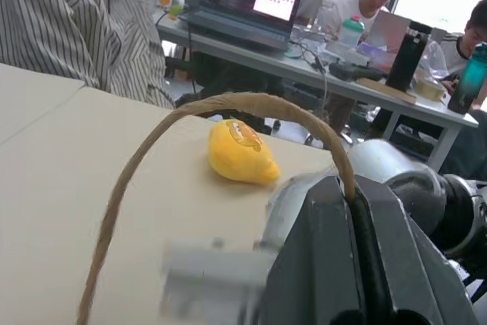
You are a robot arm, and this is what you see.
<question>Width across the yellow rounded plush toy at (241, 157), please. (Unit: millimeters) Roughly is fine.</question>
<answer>66 millimeters</answer>
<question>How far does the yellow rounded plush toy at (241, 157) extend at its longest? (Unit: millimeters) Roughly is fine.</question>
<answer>102 millimeters</answer>
